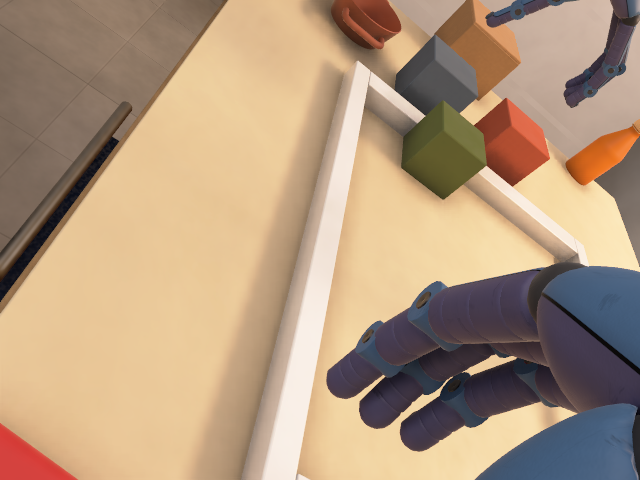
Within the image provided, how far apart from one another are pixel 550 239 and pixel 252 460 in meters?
0.692

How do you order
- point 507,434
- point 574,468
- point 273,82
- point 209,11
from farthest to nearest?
point 209,11
point 273,82
point 507,434
point 574,468

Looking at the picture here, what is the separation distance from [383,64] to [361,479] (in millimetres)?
689

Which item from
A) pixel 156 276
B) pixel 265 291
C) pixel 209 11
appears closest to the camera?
pixel 156 276

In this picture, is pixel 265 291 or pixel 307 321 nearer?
pixel 307 321

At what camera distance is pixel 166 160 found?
0.527 metres

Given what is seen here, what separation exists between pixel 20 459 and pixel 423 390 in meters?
0.208

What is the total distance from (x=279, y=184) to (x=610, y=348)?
52.9cm

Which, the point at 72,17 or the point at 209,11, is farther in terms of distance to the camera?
the point at 209,11

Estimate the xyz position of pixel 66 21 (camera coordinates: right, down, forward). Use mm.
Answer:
(-821, -707, 1932)

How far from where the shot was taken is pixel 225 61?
67.7 centimetres

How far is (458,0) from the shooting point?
7.113ft

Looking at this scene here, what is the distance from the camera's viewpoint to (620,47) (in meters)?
0.649

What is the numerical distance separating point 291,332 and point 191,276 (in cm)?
9.1

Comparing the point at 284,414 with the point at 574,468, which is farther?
the point at 284,414

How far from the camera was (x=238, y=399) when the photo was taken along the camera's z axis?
0.435 metres

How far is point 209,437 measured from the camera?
40.4cm

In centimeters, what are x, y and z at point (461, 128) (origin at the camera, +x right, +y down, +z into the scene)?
(18.8, -14.8, 79.2)

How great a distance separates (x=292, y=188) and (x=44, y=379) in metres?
0.327

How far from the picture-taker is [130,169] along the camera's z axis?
49.5cm

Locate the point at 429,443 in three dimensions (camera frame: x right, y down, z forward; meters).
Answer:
(0.040, 0.074, 0.216)

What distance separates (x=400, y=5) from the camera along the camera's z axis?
2.210 meters

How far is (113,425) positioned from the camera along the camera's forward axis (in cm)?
36.8
